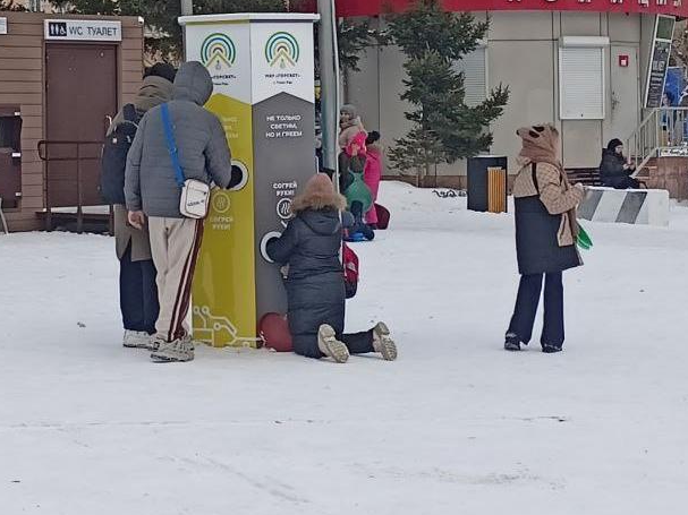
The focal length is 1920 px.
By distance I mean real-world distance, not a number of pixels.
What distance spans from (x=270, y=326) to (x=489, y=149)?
74.2 feet

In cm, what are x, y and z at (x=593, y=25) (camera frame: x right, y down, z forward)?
(447, -416, 3440)

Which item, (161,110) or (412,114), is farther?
(412,114)

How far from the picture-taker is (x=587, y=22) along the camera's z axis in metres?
34.3

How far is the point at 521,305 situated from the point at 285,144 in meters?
1.88

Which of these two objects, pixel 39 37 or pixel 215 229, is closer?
pixel 215 229

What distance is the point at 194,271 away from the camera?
12.0 metres

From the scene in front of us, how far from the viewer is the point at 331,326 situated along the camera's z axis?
11984 mm

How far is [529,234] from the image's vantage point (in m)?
12.5

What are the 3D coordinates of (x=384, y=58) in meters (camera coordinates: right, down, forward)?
(0.75, -3.68, 35.43)

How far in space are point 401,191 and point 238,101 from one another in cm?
1863

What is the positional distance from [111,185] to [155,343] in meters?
1.23

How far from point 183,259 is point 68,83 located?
1203 centimetres

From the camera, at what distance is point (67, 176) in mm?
23284

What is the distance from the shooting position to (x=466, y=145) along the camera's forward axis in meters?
33.8

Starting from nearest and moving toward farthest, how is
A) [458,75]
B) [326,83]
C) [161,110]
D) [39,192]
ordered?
[161,110]
[326,83]
[39,192]
[458,75]

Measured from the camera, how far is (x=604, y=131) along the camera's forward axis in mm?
34658

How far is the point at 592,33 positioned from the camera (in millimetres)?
34405

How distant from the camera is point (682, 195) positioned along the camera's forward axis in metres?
33.2

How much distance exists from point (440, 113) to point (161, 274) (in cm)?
2220

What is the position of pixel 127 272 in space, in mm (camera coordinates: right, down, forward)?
(-1410, 96, 12526)

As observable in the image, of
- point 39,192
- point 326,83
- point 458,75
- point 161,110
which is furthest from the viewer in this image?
point 458,75
